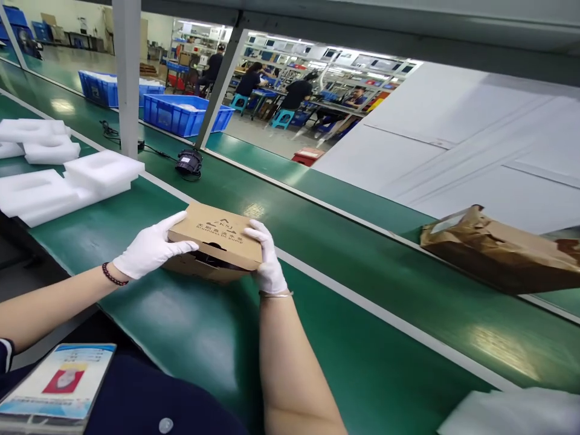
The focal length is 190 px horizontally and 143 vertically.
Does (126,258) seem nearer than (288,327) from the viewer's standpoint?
Yes

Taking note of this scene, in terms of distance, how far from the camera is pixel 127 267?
18.8cm

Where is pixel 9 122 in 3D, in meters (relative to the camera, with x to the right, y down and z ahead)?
(-0.792, -0.401, 0.242)

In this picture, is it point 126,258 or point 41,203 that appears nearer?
point 126,258

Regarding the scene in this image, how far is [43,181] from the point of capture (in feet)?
0.753

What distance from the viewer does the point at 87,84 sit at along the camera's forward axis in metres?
0.692

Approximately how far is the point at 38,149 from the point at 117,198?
1.084ft

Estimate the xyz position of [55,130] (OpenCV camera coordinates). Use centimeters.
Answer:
(-73.2, -40.8, 35.0)

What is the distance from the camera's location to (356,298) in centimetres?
60.7

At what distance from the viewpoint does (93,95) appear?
28.96 inches

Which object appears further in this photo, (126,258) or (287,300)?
(287,300)

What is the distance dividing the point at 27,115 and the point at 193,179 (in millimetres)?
999

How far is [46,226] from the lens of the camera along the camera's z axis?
239mm

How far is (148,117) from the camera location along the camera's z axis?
2.717 feet

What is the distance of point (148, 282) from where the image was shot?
32.7 centimetres

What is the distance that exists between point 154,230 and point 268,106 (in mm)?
5228

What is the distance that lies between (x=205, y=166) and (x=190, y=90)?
17.461 feet

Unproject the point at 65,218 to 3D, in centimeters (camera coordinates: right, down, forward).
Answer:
(-51.5, 0.5, 27.7)

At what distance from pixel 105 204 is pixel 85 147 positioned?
423 mm

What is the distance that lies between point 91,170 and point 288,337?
0.588m

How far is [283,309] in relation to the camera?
0.353 meters
